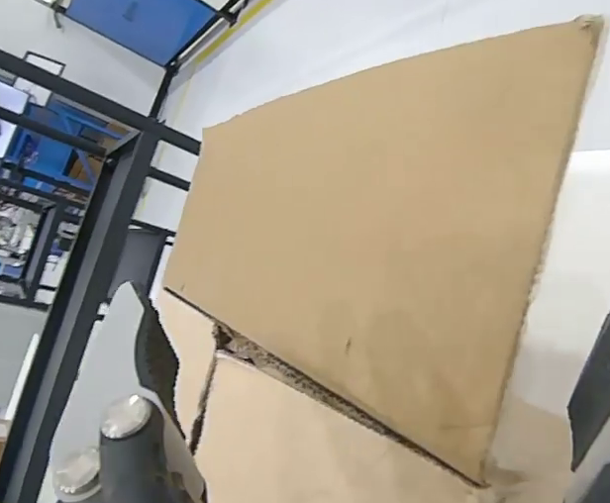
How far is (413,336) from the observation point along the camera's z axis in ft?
0.429

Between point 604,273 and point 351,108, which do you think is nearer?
point 351,108

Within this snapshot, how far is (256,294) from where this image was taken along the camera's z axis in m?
0.219

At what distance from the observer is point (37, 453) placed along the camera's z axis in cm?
73.5

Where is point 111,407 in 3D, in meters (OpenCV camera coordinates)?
(-0.032, 0.027, 0.089)

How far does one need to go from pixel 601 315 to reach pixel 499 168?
0.573ft

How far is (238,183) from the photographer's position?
0.269 m

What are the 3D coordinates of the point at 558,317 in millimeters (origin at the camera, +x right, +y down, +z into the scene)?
(146, 43, 262)

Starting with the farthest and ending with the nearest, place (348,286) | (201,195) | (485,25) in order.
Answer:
(485,25) → (201,195) → (348,286)

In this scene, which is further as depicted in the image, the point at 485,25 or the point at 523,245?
the point at 485,25

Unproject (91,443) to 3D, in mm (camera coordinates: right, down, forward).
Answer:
(-35, 32, 89)

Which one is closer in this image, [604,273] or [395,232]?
[395,232]

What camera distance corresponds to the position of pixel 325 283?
0.172m

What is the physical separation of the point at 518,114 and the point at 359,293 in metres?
0.074

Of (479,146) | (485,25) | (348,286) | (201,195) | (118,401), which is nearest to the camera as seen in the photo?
(118,401)

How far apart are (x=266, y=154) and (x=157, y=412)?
170 mm

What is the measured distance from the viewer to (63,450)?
0.091m

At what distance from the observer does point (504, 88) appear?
0.122 metres

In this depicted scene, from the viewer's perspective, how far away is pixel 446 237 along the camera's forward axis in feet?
0.424

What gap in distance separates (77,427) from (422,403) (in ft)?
0.247

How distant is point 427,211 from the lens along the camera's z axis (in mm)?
138

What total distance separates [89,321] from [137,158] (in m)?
0.237

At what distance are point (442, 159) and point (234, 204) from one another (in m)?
0.151
